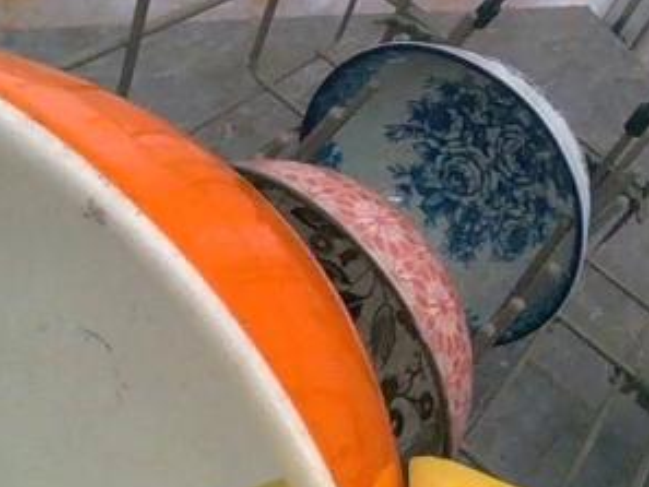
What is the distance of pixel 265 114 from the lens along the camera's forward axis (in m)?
0.46

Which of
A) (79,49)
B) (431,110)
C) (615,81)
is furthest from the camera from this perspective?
(615,81)

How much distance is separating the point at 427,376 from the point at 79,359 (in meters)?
0.10

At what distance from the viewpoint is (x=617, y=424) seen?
39.3 cm

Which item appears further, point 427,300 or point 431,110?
point 431,110

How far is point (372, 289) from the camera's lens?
20.6 cm

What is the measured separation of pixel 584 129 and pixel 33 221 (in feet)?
1.59

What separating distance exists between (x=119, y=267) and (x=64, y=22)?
0.37 m

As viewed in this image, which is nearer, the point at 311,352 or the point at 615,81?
the point at 311,352

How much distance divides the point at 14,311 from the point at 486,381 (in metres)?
0.29

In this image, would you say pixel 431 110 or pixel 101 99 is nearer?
pixel 101 99

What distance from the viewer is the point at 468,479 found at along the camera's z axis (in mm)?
86

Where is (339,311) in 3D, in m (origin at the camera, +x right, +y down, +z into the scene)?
(0.002, 0.007, 0.087)

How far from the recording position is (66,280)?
121 millimetres

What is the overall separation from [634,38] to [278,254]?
68.2 centimetres

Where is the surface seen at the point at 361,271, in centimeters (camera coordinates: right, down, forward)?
(0.9, 0.7, 20.7)

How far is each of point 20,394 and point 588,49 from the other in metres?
0.57

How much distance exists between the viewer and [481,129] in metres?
0.33

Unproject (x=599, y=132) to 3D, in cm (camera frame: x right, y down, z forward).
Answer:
(18.3, -7.4, 55.1)

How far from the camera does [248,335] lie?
0.07 metres

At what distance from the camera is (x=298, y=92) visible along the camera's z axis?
0.48 metres

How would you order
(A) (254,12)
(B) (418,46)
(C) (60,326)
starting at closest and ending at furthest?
(C) (60,326)
(B) (418,46)
(A) (254,12)

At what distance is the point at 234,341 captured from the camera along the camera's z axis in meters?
0.06
